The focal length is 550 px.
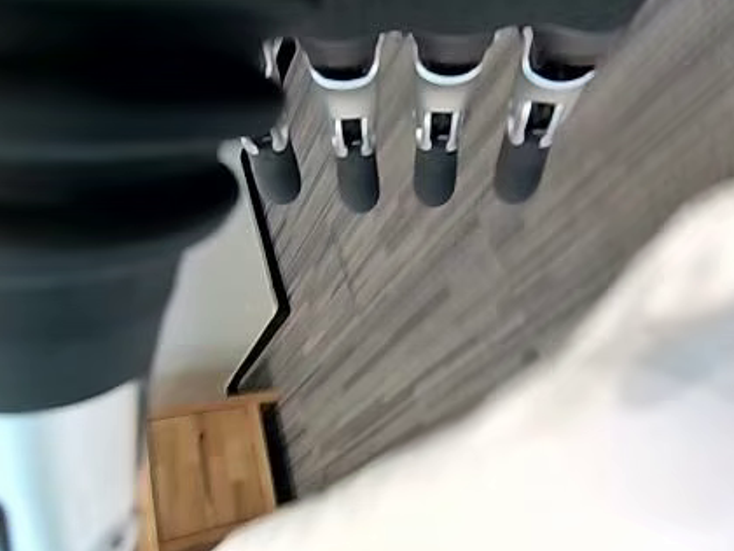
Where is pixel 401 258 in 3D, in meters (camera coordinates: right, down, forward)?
(0.069, -0.035, 1.114)

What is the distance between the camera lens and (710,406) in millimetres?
166

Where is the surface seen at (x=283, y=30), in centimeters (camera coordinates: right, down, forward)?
(-0.9, -2.8, 6.3)

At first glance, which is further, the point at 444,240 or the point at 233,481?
the point at 233,481

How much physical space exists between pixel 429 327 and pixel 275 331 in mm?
669

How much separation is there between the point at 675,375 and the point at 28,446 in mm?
173

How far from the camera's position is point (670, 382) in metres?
0.172

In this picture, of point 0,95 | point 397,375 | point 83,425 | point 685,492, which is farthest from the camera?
point 397,375

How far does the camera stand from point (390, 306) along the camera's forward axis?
114.5cm

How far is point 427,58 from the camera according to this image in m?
0.131

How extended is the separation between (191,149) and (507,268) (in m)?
0.865

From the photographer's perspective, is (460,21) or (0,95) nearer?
(0,95)

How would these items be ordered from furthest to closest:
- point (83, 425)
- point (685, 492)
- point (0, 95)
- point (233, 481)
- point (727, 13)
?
point (233, 481)
point (727, 13)
point (685, 492)
point (83, 425)
point (0, 95)

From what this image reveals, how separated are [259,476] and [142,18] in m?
1.523

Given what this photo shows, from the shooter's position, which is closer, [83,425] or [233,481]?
[83,425]

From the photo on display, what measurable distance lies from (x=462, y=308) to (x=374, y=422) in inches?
14.74

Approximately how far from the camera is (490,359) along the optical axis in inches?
36.32

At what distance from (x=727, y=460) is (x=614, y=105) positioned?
0.672 meters

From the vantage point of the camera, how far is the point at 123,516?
0.273 feet

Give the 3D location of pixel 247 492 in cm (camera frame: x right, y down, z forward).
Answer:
(-31.0, 56.1, 141.3)

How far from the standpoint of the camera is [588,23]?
0.299ft

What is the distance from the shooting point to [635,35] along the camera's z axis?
2.310ft

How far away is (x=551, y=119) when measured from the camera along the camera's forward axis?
0.144 m
